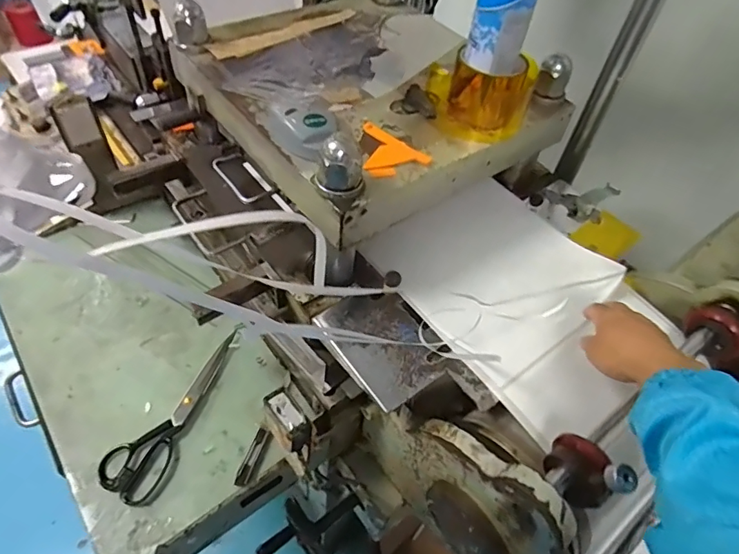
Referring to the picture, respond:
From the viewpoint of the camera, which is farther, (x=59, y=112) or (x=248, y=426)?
(x=59, y=112)

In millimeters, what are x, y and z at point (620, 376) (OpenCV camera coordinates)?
(245, 97, 477)

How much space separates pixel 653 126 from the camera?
1.156 m

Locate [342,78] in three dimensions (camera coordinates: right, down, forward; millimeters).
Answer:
(-38, -274, 675)

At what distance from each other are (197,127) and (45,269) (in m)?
0.323

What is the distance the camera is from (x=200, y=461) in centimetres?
61.8

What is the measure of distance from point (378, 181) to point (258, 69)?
0.939 feet

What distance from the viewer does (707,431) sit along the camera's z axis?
346 mm

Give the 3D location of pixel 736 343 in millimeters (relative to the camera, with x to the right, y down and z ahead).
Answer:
(445, 81, 592)

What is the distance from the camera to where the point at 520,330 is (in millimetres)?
621

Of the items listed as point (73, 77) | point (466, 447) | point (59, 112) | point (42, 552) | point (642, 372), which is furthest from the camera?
point (42, 552)

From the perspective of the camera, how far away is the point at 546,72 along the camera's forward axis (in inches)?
25.84

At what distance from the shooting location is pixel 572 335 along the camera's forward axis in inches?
24.28

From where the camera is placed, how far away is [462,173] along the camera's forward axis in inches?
24.28

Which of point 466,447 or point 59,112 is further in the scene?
point 59,112

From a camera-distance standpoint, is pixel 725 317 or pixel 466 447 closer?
pixel 466 447

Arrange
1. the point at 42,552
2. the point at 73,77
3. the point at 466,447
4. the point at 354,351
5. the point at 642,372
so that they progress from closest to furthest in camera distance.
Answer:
the point at 642,372 < the point at 466,447 < the point at 354,351 < the point at 73,77 < the point at 42,552

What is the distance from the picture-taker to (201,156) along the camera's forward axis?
29.29 inches

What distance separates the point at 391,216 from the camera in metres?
0.579

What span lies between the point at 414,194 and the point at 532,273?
0.703 feet

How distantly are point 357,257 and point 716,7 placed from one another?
96.3 centimetres

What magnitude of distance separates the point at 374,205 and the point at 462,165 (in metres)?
0.137

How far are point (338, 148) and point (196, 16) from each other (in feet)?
1.158
